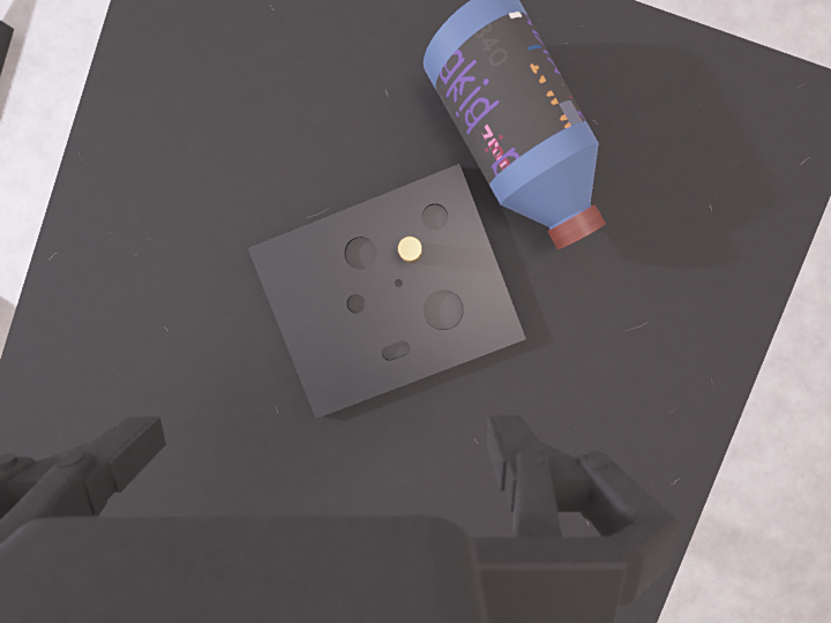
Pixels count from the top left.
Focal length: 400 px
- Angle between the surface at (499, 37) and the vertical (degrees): 89
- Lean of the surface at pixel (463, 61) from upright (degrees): 52
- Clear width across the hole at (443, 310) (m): 0.027
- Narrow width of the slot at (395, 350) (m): 0.010
